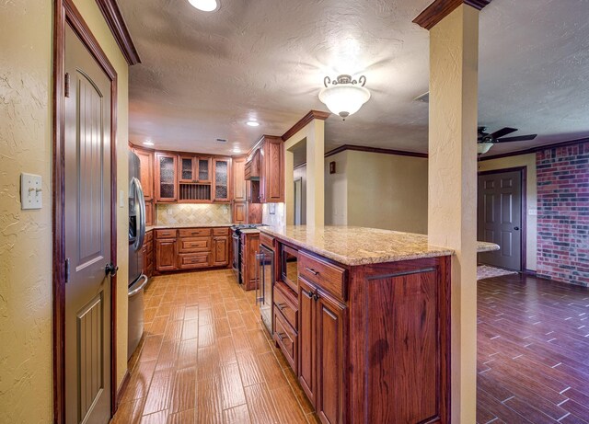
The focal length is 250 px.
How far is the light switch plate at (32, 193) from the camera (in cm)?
83.5
